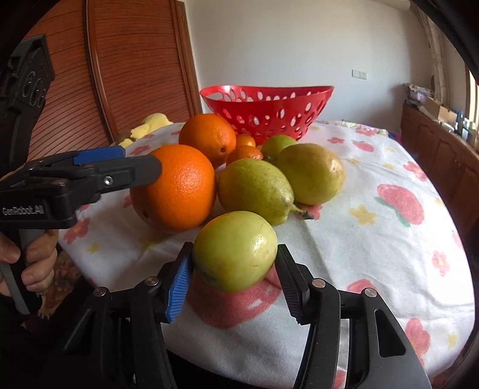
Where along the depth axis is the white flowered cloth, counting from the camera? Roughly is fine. 13 cm
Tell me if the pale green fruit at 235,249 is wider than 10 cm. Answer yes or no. no
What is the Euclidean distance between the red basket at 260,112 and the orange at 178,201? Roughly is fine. 17 cm
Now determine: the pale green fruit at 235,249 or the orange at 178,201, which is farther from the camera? the orange
